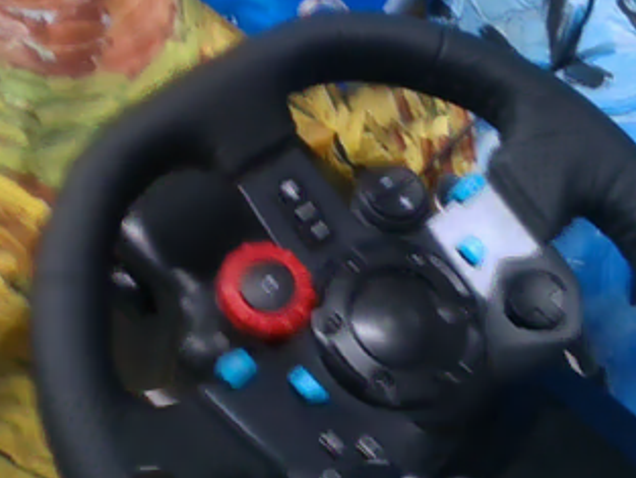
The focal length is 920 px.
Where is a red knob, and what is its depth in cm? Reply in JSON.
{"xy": [263, 277], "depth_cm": 34.8}
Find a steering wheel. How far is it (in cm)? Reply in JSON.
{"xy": [425, 312], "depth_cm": 36.3}
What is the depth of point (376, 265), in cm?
36.8
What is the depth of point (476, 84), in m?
0.407
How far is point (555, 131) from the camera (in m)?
0.399
